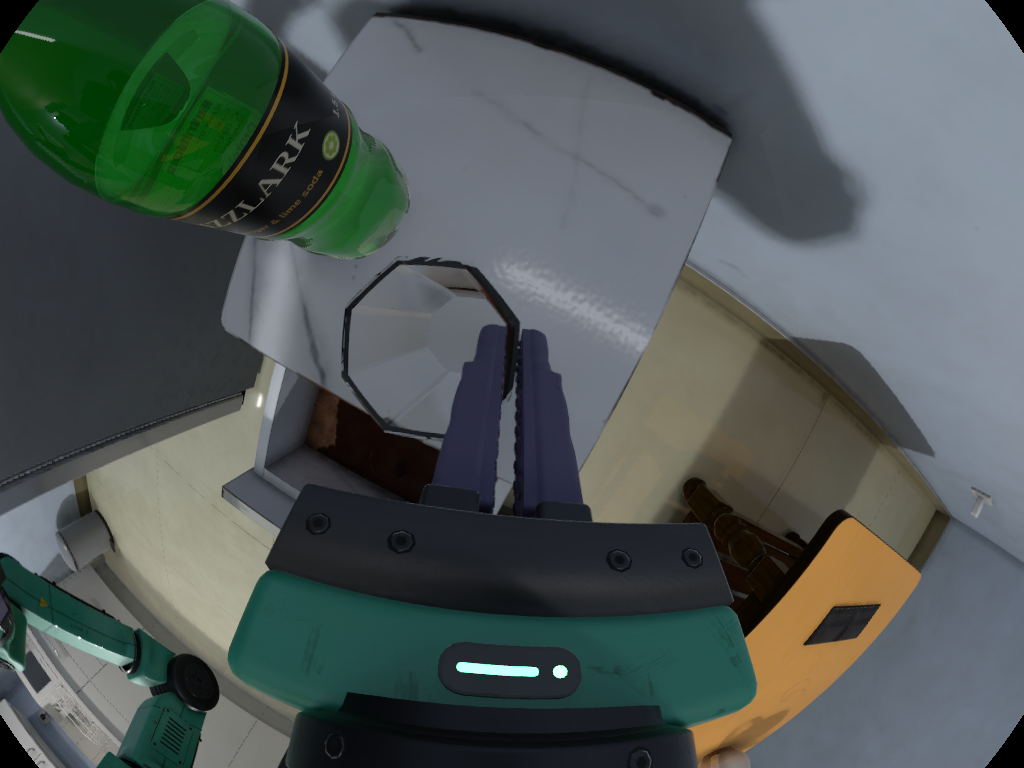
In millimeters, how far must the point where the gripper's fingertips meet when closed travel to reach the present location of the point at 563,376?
117

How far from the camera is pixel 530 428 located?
0.336 ft

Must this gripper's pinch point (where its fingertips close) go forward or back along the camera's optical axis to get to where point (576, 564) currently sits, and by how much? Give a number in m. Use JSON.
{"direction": "back", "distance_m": 0.112}

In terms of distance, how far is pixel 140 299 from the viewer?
1.196ft

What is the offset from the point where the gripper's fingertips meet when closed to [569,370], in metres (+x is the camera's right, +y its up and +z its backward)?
(0.044, -0.008, -0.108)

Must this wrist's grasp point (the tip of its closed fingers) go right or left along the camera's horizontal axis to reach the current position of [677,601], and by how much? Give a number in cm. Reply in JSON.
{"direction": "right", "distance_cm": 2.8}

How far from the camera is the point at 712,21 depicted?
5.26 inches

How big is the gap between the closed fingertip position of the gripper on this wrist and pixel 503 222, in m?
0.137

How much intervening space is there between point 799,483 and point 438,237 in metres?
1.142

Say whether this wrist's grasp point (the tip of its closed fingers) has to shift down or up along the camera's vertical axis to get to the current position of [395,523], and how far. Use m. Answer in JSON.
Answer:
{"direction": "down", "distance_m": 0.042}

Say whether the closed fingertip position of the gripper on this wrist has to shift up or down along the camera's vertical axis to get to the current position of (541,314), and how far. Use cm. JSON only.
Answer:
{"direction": "up", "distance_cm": 3.3}

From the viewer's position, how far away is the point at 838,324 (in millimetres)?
438

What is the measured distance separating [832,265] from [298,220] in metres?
0.541

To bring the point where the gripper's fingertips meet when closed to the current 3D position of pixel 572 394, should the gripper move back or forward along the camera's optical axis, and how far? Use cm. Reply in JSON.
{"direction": "forward", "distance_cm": 11.2}

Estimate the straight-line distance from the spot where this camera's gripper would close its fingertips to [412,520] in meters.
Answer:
0.118

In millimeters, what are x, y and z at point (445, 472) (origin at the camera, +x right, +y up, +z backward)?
(-15, -21, -83)

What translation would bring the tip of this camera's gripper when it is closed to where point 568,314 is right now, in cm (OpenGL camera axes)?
(4.2, 3.3, -10.1)

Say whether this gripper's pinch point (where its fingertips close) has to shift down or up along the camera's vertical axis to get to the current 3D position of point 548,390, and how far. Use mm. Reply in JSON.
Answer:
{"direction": "down", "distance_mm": 21}

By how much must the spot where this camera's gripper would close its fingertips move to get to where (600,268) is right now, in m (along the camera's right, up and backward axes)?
(0.066, 0.068, -0.093)

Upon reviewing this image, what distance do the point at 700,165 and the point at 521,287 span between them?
0.613ft
